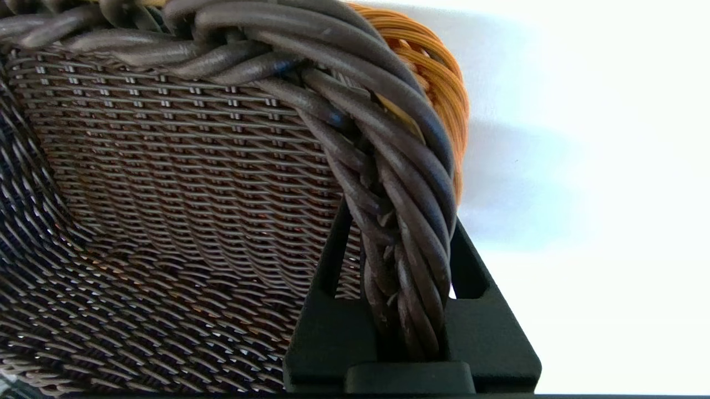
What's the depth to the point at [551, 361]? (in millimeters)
Approx. 389 mm
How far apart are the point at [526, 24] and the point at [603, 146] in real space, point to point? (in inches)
Approx. 4.5 in
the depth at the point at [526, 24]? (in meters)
Approx. 0.233 m
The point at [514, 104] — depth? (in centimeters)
Approx. 26.1 cm
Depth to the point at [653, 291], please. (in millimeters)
Approx. 320 mm
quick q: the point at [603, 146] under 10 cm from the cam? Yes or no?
No
